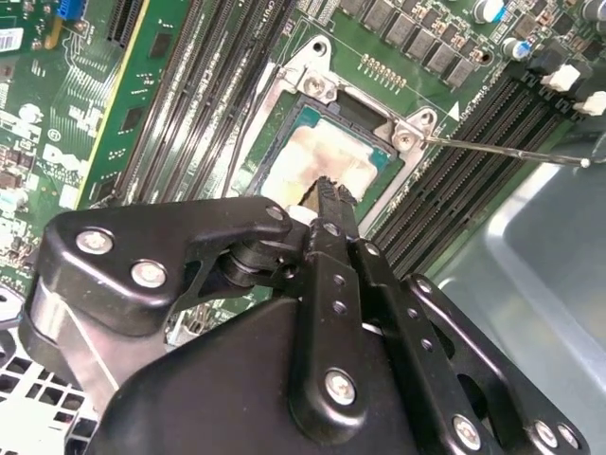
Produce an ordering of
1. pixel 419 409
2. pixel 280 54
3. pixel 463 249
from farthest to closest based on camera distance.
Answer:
1. pixel 463 249
2. pixel 280 54
3. pixel 419 409

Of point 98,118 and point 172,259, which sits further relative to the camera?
point 98,118

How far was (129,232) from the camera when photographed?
75 mm

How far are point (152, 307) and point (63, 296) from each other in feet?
0.052

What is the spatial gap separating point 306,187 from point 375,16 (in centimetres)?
7.3

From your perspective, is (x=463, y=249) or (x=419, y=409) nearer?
(x=419, y=409)

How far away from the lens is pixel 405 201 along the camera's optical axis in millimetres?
187

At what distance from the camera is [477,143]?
17.1 cm

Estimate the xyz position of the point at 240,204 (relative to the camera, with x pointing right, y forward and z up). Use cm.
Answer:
(-1.8, 10.9, 0.6)

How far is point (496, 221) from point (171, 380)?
0.600ft

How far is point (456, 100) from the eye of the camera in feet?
0.531

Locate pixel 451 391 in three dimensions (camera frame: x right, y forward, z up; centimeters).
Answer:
(3.0, 7.3, -3.3)

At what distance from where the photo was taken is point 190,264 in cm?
9.4

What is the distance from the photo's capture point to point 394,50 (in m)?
0.151

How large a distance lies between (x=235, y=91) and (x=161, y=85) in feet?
0.096

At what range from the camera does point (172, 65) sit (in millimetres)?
147

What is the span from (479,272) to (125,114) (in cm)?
17.4

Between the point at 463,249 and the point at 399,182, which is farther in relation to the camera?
the point at 463,249

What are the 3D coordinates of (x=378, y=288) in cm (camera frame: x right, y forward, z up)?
(2.1, 10.2, -1.7)

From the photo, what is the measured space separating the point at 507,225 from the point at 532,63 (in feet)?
0.253

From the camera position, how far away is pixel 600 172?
15.6 cm

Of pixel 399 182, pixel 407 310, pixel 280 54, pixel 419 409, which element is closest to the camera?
pixel 419 409

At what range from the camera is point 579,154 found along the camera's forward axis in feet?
0.550
